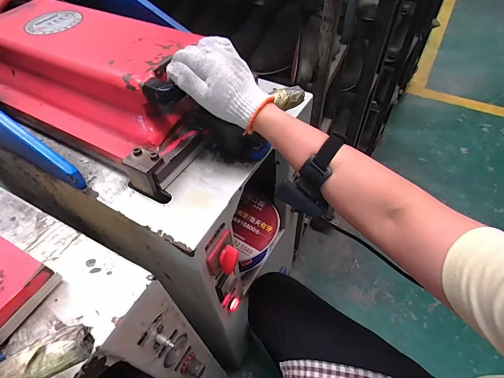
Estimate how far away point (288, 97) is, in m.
0.487
